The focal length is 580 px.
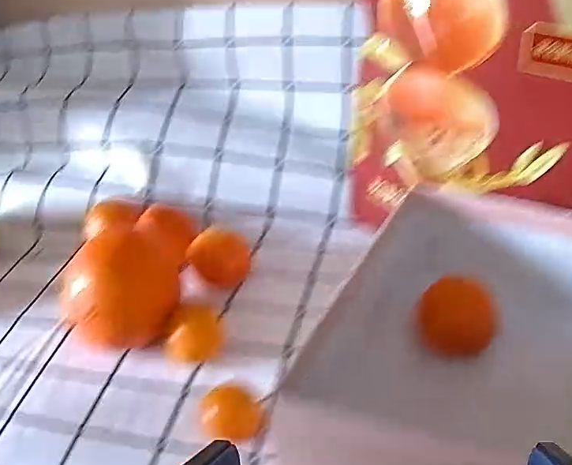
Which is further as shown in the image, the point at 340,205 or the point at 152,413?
the point at 340,205

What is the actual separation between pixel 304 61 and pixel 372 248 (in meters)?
0.218

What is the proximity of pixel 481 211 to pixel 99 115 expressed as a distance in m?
0.306

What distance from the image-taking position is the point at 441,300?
30.3cm

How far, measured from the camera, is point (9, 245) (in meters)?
0.450

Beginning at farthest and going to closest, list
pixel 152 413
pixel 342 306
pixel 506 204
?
pixel 506 204, pixel 152 413, pixel 342 306

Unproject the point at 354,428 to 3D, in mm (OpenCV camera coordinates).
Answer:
(22, 64, 187)

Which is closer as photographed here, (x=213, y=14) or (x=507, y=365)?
(x=507, y=365)

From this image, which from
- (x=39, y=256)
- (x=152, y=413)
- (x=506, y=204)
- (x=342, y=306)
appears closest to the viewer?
(x=342, y=306)

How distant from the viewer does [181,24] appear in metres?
0.465

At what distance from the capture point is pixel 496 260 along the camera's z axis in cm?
33.8

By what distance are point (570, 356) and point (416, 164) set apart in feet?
0.512

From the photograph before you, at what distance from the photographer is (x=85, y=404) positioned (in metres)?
0.295

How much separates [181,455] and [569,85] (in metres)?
0.284

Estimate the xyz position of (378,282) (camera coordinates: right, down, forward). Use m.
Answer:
(0.047, 0.025, 0.300)

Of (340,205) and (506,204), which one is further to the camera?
(340,205)

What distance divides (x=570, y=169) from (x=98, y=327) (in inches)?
10.97

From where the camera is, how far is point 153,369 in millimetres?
317

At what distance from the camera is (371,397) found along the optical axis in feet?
0.926

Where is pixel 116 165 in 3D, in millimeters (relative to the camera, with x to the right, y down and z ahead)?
(-133, -54, 449)

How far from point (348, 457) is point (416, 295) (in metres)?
0.162

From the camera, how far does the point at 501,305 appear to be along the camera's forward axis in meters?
0.342

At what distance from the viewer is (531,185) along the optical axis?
1.086 ft
